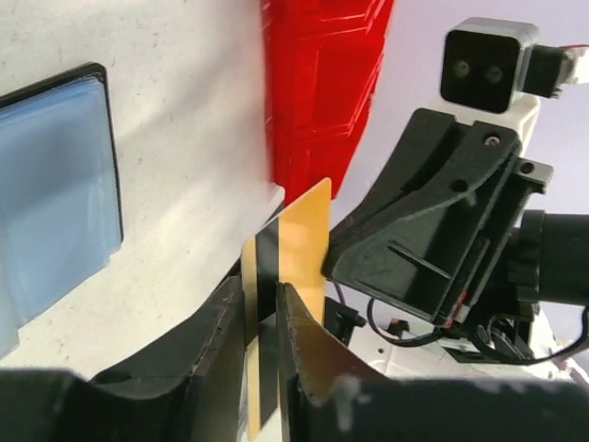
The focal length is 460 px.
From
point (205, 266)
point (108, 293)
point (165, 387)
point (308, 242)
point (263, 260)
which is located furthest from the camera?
point (205, 266)

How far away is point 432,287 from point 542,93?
12.1 centimetres

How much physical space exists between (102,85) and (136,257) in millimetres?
132

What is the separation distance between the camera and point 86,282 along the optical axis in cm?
25.6

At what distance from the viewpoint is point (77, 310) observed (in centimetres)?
25.4

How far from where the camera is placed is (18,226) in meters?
0.182

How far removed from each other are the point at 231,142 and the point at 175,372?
1.132 ft

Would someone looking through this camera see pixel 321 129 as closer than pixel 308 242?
No

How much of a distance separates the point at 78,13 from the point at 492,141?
0.641ft

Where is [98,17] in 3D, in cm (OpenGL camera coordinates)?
(-8.7, 9.0, -20.2)

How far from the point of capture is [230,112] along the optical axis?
0.380 meters

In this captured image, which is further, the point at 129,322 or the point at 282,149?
the point at 282,149

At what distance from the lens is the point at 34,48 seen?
174 millimetres

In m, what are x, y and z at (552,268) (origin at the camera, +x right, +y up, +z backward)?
(0.153, -0.029, -0.279)

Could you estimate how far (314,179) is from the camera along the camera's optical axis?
1.854 ft

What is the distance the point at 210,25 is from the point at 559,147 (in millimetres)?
541

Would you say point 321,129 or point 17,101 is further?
point 321,129

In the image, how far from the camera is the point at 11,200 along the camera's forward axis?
175 millimetres

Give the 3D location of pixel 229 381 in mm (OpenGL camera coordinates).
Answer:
(-15, -36, -102)

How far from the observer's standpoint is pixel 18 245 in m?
0.185

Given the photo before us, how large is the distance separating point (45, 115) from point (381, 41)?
440mm

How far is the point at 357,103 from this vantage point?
0.498 m

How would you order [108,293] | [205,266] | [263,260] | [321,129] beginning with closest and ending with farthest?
[263,260] < [108,293] < [205,266] < [321,129]
